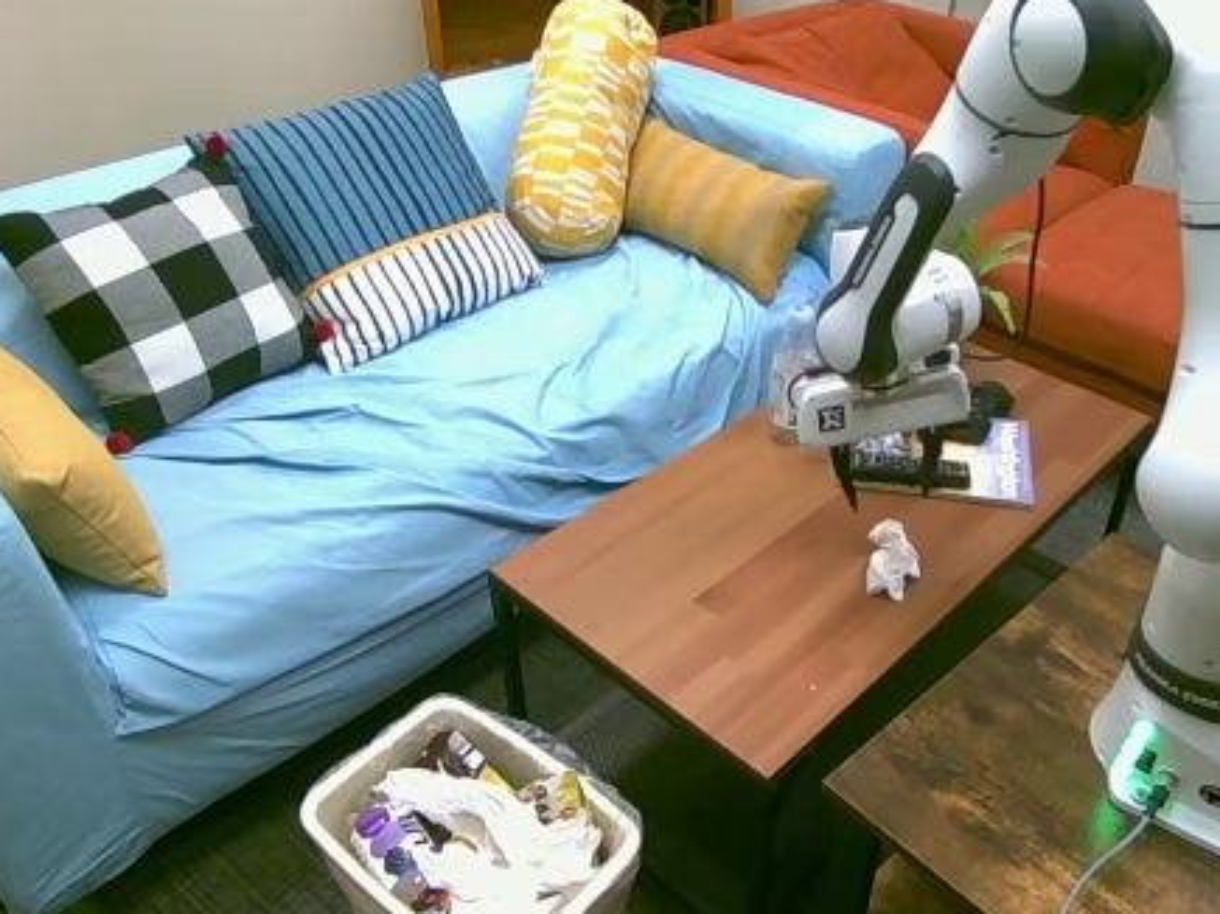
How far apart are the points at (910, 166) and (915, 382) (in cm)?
33.7
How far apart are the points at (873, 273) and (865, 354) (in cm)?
8.2
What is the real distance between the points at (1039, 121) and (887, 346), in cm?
25.5
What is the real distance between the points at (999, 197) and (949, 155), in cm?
5.9
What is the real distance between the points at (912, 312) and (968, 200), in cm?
15.4
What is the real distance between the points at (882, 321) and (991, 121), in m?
0.211
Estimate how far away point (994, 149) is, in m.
0.921
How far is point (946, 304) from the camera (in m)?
1.096
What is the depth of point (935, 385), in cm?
125.9
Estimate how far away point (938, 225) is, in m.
0.964
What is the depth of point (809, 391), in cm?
124.6
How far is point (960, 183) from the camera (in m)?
0.942
